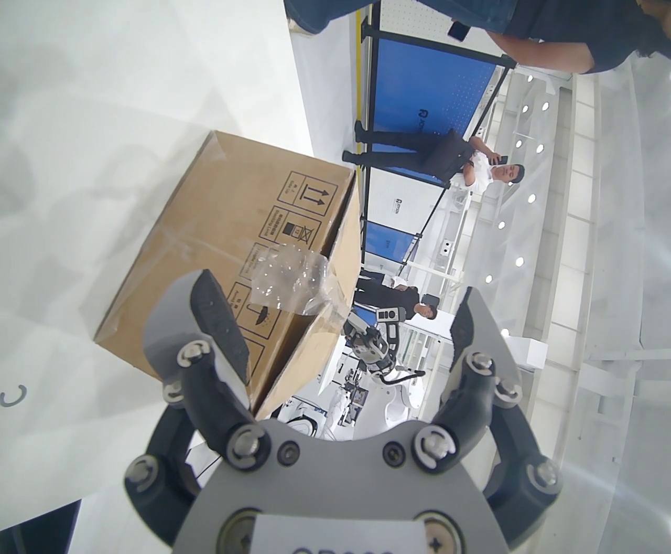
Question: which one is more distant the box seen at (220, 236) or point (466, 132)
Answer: Point (466, 132).

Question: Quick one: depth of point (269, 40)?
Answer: 28.0 cm.

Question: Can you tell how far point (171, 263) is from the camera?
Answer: 22.1 cm.

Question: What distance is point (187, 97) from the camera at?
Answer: 21.8 cm.

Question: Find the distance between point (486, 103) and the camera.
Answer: 202.1 cm.

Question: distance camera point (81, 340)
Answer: 20.3 cm.

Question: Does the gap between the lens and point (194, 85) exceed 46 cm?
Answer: No.

